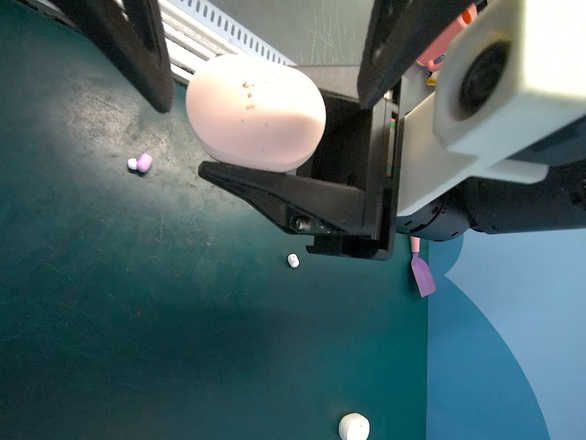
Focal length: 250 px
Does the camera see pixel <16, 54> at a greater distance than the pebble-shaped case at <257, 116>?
yep

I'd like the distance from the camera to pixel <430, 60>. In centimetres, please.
73.6 centimeters

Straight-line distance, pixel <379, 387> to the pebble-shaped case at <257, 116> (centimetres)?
57.1 centimeters

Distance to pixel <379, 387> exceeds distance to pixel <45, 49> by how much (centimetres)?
24.3 centimeters

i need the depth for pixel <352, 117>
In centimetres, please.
14.2 centimeters

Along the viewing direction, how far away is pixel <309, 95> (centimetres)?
10.9 centimeters

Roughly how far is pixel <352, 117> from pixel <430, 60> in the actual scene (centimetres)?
76.6 centimeters

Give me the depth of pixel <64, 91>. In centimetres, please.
26.1 centimeters

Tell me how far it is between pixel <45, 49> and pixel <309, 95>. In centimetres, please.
33.3 centimeters

